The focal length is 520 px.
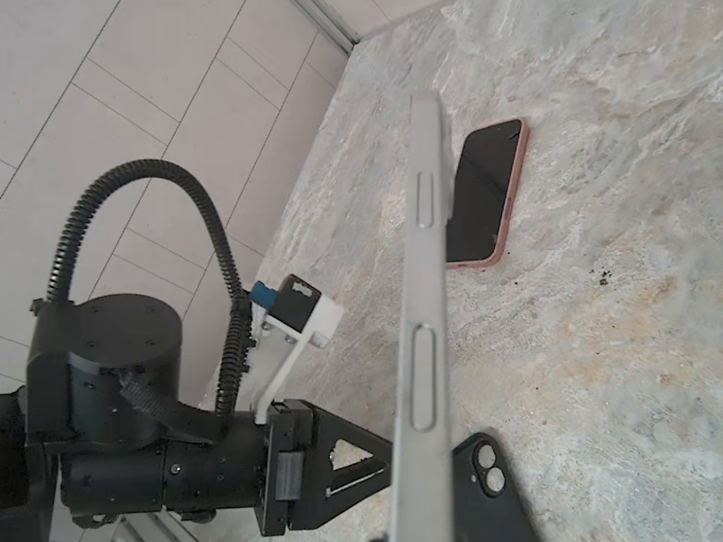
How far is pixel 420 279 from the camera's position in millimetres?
91

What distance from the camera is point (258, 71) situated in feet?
2.75

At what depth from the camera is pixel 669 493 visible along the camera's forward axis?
296 mm

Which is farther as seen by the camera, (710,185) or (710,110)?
(710,110)

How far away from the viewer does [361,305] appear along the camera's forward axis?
1.873 feet

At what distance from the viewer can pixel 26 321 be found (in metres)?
0.67

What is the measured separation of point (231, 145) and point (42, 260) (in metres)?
0.29

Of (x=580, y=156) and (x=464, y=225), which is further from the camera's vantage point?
(x=464, y=225)

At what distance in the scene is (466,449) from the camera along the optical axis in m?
0.40

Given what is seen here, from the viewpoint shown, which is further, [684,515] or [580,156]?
[580,156]

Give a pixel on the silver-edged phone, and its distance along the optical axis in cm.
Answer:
(423, 333), 8.4 cm

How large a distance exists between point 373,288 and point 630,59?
0.32 m

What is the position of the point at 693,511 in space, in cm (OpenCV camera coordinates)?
(19.1, 12.8, 28.4)

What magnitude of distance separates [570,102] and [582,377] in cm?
25.2

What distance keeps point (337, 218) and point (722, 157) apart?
1.433ft

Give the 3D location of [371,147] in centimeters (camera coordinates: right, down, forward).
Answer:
(1.6, -15.3, 70.0)

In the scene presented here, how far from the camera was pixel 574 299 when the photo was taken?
1.278 feet

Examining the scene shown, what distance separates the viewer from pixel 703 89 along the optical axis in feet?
1.27
